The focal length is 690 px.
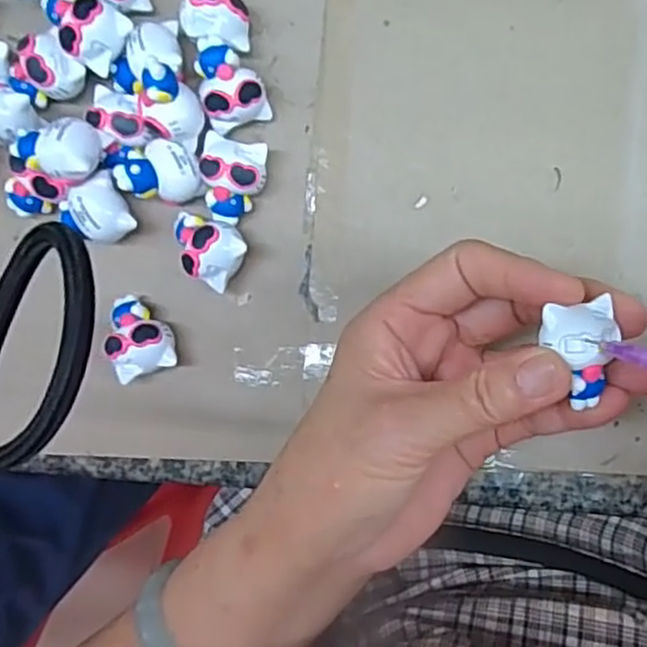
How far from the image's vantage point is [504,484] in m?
0.285

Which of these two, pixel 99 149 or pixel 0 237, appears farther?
pixel 0 237

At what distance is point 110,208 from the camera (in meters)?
0.300

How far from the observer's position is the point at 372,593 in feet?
1.061

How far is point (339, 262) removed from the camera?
0.301 m

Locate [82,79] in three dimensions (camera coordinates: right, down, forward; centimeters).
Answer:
(-9.4, -9.8, 31.1)

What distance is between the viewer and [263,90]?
0.296m

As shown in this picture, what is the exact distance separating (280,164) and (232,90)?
34 millimetres

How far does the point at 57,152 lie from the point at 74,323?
0.498 feet

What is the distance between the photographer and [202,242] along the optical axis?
0.957 feet

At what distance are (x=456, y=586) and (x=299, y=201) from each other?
0.621 feet

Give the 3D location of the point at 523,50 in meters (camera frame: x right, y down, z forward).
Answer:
(0.085, -0.114, 0.285)

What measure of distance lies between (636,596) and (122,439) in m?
0.241

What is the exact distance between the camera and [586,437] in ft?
0.896

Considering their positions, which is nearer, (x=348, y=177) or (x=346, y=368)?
(x=346, y=368)

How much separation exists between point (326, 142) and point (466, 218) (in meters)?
0.067

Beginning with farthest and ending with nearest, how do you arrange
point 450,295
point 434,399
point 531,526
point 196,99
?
point 531,526 > point 196,99 > point 450,295 > point 434,399

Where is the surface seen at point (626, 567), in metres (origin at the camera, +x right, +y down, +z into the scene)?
(0.146, 0.118, 0.307)

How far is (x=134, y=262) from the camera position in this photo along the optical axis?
32.1 centimetres

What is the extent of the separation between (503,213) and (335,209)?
0.234 feet

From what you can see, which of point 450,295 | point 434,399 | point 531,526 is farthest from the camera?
point 531,526

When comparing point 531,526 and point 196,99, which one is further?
point 531,526

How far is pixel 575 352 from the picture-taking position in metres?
0.201
